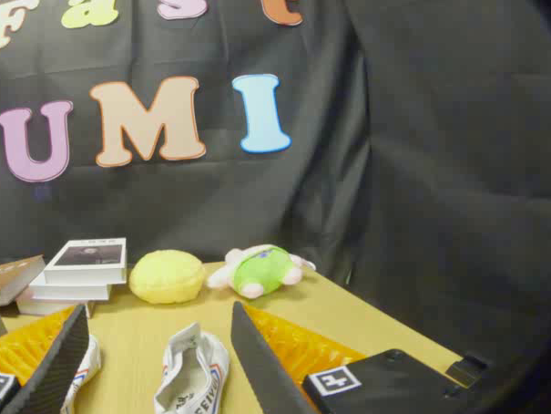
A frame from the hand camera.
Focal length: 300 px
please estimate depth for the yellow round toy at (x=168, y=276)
roughly 0.567 metres

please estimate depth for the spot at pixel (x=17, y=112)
roughly 0.742 metres

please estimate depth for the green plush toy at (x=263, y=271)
roughly 0.606 metres

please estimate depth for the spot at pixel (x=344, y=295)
roughly 0.621 metres

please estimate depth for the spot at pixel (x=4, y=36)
roughly 0.646 metres

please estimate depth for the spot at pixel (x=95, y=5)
roughly 0.767 metres

